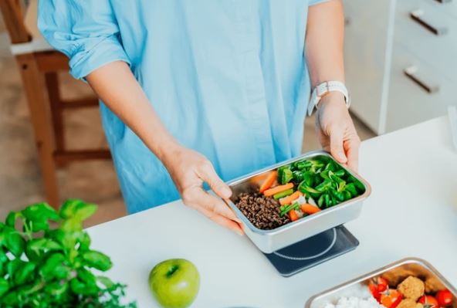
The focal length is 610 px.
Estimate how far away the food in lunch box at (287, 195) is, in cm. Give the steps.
Edges: (241, 211), (347, 170)
True span ≈ 18.2 cm
Apparent span = √((347 − 241)² + (211 − 170)²) = 114 px
Depth = focal length × true span / apparent span = 610 × 18.2 / 114 = 97.4 cm
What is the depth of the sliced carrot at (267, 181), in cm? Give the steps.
Edges: (276, 171), (260, 192)
True span ≈ 4.3 cm
Apparent span = √((276 − 260)² + (192 − 171)²) = 26 px
Depth = focal length × true span / apparent span = 610 × 4.3 / 26 = 100.9 cm
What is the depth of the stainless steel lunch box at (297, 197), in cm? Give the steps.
Edges: (243, 230), (366, 182)
True span ≈ 20.1 cm
Apparent span = √((366 − 243)² + (230 − 182)²) = 132 px
Depth = focal length × true span / apparent span = 610 × 20.1 / 132 = 92.9 cm
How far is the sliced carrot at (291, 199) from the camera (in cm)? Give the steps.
Edges: (280, 204), (302, 193)
True span ≈ 3.9 cm
Apparent span = √((302 − 280)² + (204 − 193)²) = 25 px
Depth = focal length × true span / apparent span = 610 × 3.9 / 25 = 95.2 cm
